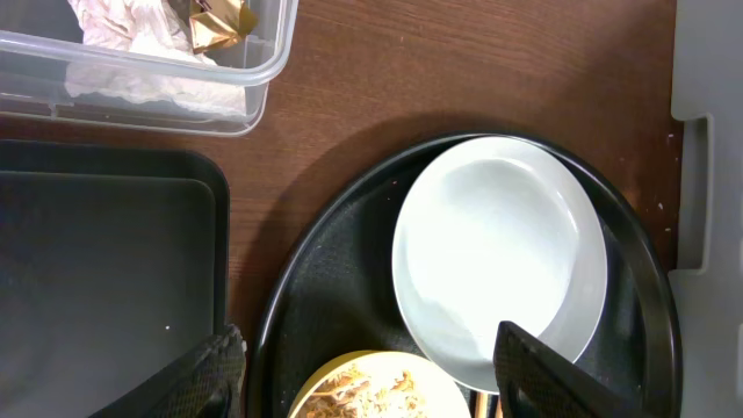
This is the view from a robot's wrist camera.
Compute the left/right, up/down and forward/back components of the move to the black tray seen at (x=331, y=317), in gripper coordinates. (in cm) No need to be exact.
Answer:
left: 3 centimetres, down: 11 centimetres, forward: 13 centimetres
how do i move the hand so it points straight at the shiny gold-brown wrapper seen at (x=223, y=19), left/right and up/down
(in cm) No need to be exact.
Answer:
left: 9 centimetres, up: 8 centimetres
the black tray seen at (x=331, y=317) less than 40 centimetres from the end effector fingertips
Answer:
yes
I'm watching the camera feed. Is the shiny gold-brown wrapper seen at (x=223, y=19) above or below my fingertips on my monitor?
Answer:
above
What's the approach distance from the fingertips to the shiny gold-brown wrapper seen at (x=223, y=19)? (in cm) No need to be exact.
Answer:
18 centimetres
